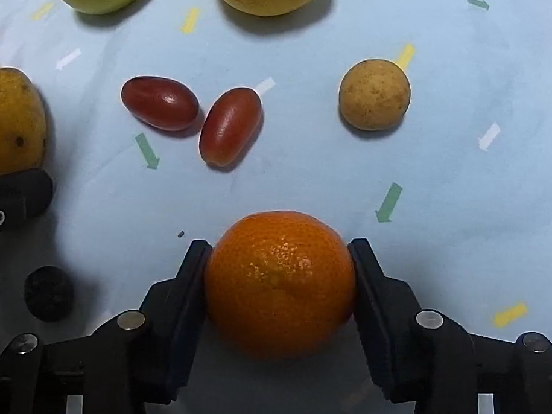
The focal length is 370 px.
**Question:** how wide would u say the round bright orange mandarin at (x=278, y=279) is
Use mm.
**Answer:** ~42 mm

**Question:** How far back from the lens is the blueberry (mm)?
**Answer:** ~111 mm

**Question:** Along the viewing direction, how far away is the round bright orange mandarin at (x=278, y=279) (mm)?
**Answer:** ~92 mm

